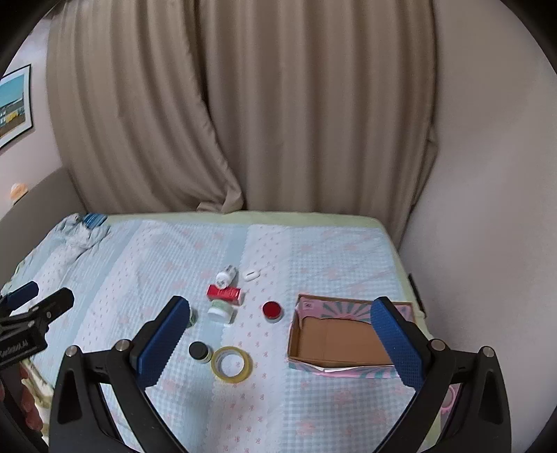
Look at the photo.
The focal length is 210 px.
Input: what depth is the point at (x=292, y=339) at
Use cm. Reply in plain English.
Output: The point at (x=292, y=339) has a depth from the camera of 43.9 cm.
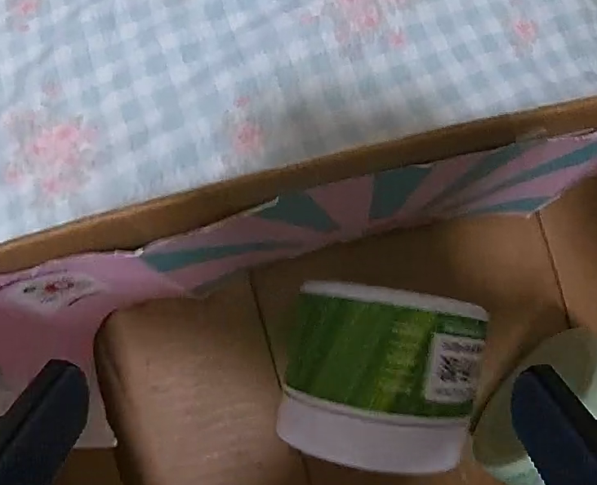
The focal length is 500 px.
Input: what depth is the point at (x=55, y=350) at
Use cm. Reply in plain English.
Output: The point at (x=55, y=350) has a depth from the camera of 16.6 cm.
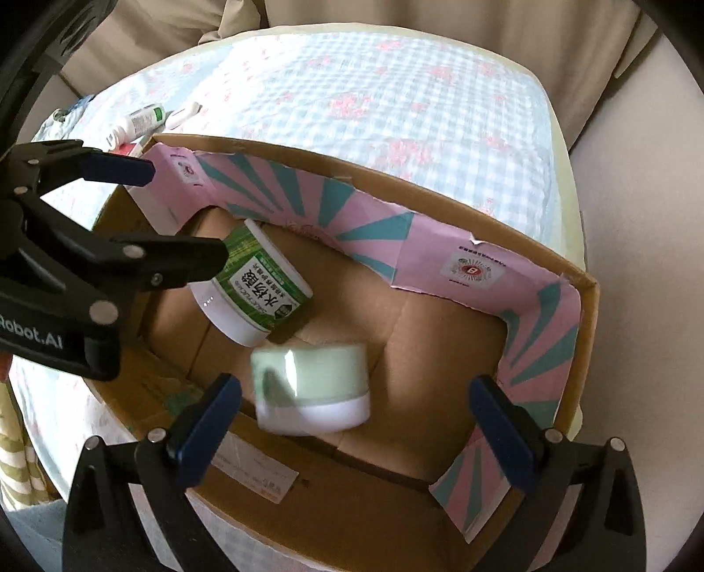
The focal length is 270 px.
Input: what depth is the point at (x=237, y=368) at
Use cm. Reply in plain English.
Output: The point at (x=237, y=368) has a depth from the camera of 20.0 cm.
